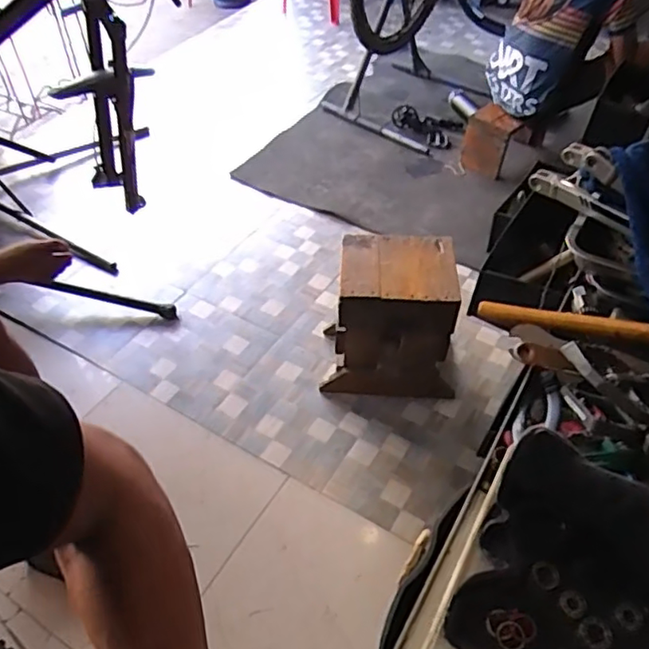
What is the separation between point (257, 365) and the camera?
1852 millimetres

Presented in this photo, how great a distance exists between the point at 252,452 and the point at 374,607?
1.706ft

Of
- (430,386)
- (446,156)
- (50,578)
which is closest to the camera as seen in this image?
(50,578)

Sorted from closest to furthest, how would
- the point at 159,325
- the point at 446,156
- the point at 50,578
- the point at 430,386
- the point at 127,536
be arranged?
1. the point at 127,536
2. the point at 50,578
3. the point at 430,386
4. the point at 159,325
5. the point at 446,156

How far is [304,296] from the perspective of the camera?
2041 mm

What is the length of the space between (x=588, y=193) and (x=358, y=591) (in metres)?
0.980

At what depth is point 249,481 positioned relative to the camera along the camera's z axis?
1602 millimetres

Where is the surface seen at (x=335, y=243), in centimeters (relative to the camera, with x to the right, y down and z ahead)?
(4.0, -29.7, 222.7)

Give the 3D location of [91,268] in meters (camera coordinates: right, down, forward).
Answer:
(-0.832, -0.201, 2.165)

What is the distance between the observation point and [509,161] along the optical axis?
8.328ft

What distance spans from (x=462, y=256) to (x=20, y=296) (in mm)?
1525

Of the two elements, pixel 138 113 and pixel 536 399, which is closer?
pixel 536 399

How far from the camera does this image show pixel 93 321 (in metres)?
2.023

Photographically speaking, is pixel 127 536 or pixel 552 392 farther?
pixel 552 392

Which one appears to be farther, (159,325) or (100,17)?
(159,325)

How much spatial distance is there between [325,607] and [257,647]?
0.542 ft

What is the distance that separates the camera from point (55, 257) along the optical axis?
130.8 cm

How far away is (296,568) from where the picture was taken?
1428mm

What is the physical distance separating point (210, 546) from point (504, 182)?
1864 millimetres

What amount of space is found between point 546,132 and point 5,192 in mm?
2189

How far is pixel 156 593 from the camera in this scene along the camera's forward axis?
38.1 cm

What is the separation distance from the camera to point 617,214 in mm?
809

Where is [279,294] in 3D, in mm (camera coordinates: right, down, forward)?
(-153, -102, 2060)
